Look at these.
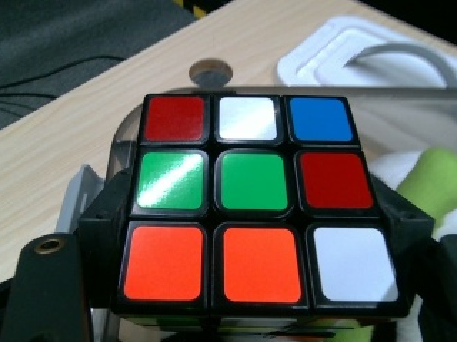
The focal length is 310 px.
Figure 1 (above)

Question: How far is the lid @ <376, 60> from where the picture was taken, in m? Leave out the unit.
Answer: 0.368

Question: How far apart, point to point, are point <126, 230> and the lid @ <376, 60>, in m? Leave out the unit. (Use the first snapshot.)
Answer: 0.384

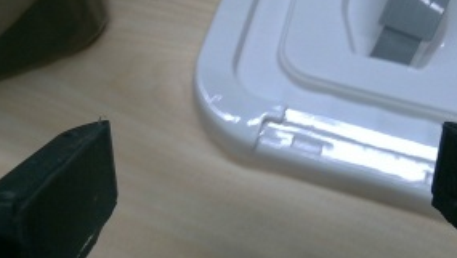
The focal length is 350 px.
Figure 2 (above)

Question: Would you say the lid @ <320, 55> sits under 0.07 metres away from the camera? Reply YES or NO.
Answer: NO

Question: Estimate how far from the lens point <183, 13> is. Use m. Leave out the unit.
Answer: 0.188

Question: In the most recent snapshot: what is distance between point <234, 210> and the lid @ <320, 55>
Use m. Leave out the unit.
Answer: 0.082

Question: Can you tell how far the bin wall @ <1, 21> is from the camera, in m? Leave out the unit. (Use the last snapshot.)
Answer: 0.156

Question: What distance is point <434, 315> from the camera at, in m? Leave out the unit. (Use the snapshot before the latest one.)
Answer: 0.067

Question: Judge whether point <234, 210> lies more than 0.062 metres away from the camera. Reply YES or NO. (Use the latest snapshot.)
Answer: YES

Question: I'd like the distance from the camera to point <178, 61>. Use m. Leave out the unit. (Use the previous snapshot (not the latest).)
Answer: 0.355

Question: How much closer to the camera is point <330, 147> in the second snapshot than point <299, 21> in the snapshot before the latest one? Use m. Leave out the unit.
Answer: 0.262

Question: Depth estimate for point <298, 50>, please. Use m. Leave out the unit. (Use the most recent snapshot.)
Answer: 0.164

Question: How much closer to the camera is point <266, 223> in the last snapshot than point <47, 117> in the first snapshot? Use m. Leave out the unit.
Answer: 0.165

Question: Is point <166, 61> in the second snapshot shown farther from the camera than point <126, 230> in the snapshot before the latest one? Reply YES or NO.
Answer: YES

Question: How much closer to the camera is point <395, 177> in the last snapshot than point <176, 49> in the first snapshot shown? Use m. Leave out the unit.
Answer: 0.229

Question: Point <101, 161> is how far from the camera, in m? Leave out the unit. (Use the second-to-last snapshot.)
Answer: 0.278

